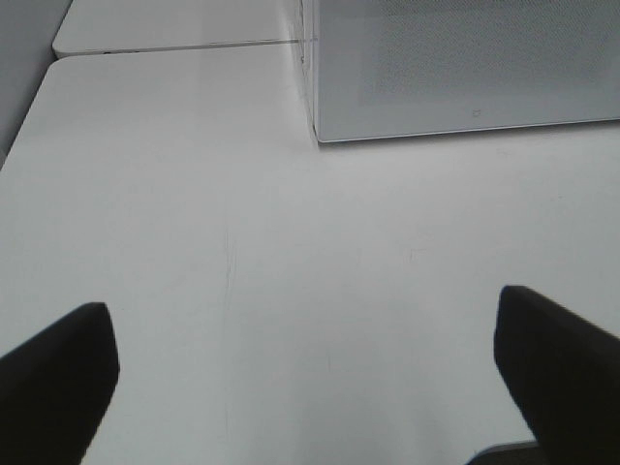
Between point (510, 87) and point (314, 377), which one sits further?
point (510, 87)

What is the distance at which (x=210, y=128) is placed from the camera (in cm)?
58.1

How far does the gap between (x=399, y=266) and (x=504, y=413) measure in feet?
0.467

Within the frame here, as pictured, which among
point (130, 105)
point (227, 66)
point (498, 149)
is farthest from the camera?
point (227, 66)

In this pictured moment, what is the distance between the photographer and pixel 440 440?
340mm

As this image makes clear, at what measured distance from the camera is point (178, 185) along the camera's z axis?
0.518 metres

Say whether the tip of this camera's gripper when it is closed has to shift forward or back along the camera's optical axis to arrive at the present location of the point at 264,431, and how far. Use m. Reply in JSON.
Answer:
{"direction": "forward", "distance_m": 0.227}

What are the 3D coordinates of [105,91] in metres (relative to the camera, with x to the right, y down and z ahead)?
(-0.270, -0.159, 0.640)

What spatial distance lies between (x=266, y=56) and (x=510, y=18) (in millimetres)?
349

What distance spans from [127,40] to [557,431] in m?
0.767

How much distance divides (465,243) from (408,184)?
0.090 metres

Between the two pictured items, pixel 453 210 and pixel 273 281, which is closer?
pixel 273 281

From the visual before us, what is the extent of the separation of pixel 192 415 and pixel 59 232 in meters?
0.241

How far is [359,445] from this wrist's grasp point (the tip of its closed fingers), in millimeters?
258

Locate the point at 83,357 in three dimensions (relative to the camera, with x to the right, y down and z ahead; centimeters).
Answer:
(-4.9, 3.2, 10.5)

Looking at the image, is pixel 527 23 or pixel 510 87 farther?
pixel 510 87

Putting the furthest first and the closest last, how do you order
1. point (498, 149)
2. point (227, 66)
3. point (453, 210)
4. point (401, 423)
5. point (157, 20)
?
point (157, 20) → point (227, 66) → point (498, 149) → point (453, 210) → point (401, 423)

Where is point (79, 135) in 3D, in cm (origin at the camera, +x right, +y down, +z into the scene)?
(-27.5, -9.2, 58.0)

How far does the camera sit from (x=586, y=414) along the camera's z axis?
0.088 meters

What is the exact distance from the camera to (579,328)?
96 millimetres

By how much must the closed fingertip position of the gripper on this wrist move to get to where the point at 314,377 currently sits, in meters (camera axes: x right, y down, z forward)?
(0.005, 0.097, 0.252)

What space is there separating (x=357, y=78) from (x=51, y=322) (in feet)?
1.158

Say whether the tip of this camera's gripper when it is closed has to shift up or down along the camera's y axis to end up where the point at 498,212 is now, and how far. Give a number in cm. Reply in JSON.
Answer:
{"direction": "up", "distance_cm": 3.1}

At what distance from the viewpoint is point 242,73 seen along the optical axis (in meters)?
0.659

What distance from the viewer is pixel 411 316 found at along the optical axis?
0.405 m

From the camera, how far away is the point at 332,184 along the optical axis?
511 millimetres

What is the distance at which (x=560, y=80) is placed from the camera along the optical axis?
1.626 feet
